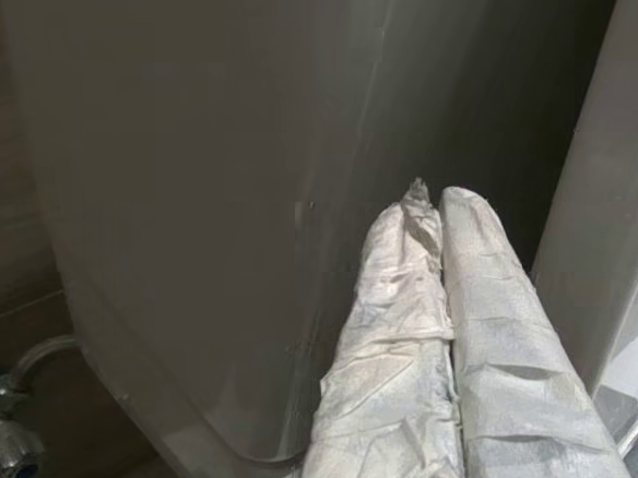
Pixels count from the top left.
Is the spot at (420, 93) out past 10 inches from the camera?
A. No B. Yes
A. No
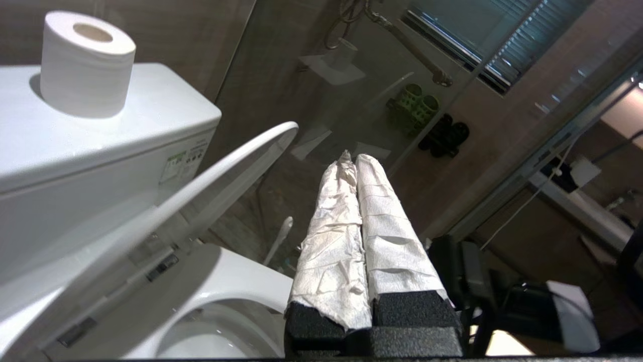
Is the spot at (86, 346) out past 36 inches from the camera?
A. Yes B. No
B. No
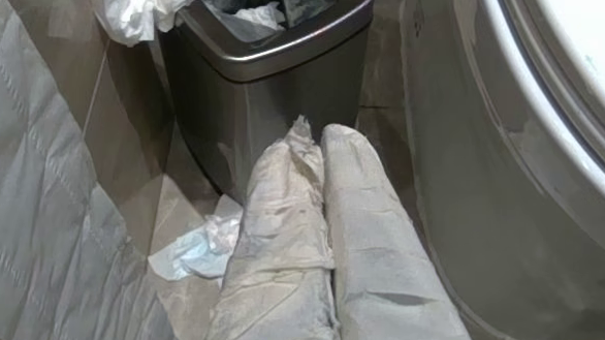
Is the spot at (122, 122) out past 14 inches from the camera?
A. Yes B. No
A. Yes
